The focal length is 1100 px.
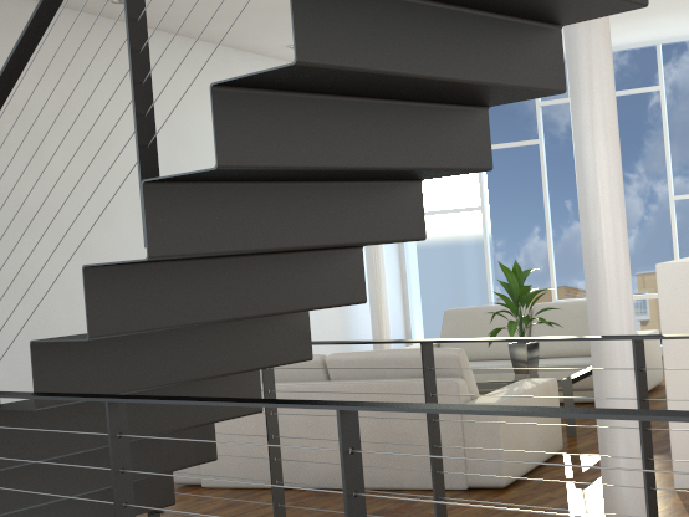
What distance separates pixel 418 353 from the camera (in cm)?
450

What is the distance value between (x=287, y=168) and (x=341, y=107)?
0.22 m

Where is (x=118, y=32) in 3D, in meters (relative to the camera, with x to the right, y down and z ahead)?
(-1.26, -1.27, 6.35)

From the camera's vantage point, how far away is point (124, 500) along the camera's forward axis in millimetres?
2425

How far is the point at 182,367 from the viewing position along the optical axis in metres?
3.03

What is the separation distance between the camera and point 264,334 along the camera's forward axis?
3.25m

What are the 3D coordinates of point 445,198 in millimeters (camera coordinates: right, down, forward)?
(851, -506, 9213)

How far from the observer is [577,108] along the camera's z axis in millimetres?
3444

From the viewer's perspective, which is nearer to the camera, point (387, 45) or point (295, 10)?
point (295, 10)

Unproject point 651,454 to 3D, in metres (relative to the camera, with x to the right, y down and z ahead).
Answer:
(0.77, 0.49, 2.70)

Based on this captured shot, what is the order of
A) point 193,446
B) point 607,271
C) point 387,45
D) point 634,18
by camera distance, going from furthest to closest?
point 634,18, point 193,446, point 607,271, point 387,45

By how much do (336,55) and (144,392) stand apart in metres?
1.47

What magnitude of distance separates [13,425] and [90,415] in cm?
23

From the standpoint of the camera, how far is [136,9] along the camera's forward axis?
7.88 ft

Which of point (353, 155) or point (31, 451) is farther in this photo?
point (31, 451)

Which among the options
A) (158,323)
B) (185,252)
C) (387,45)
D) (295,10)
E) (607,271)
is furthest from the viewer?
(607,271)

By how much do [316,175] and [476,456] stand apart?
2095 mm

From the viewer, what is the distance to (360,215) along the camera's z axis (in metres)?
2.85

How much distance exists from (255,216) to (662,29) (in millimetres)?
5845

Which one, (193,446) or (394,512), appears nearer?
(193,446)

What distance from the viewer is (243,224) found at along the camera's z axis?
257cm

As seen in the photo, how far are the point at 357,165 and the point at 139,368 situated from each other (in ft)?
2.84

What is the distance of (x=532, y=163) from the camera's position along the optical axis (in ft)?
29.0
